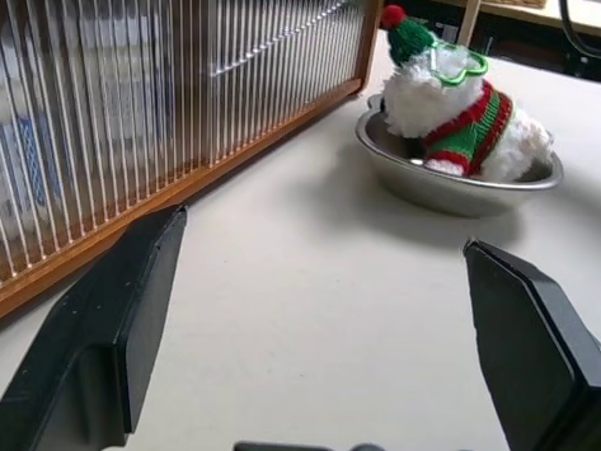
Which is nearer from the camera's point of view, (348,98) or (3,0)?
(3,0)

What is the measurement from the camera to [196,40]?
26.8cm

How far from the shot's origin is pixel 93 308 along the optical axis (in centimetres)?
7.1

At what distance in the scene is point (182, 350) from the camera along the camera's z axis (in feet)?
0.776

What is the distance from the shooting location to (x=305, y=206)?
34.2 cm

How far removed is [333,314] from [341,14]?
0.864 ft

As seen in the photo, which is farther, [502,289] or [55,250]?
[55,250]

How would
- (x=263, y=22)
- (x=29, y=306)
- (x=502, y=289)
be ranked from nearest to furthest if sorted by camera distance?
(x=502, y=289), (x=29, y=306), (x=263, y=22)

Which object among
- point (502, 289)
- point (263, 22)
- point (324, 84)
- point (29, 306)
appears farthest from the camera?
point (324, 84)

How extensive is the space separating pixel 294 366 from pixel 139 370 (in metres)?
0.169

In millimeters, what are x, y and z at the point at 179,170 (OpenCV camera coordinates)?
(-73, -33, 302)

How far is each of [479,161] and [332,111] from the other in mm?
168

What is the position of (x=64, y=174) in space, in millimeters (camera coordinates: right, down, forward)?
(-109, -24, 229)

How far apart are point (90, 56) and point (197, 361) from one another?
0.145 m

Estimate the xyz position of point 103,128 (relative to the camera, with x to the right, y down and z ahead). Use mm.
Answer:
(-95, -47, 238)

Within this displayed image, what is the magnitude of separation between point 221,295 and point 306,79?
0.207 meters

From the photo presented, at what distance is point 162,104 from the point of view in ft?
0.873

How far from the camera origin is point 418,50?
334 millimetres

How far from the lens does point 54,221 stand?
0.234 metres

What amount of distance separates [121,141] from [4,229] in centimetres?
6.9

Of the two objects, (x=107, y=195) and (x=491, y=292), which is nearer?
(x=491, y=292)

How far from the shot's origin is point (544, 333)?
0.259 feet

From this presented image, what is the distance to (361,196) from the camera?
14.20 inches
